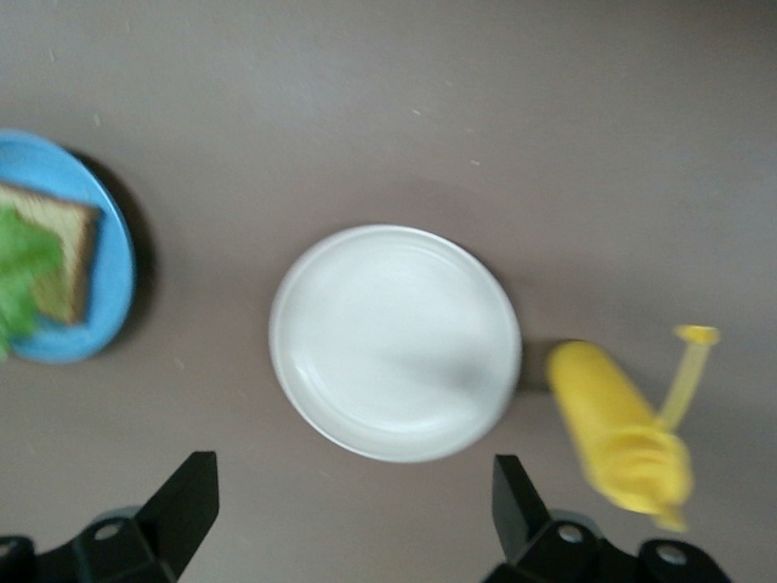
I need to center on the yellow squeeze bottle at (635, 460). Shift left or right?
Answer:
Compared with the jaws, the yellow squeeze bottle at (635, 460) is off to the right.
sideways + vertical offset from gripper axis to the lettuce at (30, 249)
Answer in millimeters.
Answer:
To center the lettuce at (30, 249) on the tool axis, the gripper moves 290 mm left and 70 mm up.
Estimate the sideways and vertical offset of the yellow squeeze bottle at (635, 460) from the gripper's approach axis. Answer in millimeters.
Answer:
The sideways and vertical offset from the gripper's axis to the yellow squeeze bottle at (635, 460) is 134 mm right and 32 mm down.
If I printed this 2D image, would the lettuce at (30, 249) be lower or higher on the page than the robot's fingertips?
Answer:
In the 2D image, the lettuce at (30, 249) appears higher than the robot's fingertips.
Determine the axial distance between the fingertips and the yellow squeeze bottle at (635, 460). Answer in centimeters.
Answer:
The axial distance from the jaws to the yellow squeeze bottle at (635, 460) is 6.5 cm.
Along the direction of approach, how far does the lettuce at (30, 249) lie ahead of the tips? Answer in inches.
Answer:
The forward distance from the fingertips along the tool axis to the lettuce at (30, 249) is 9.4 in.
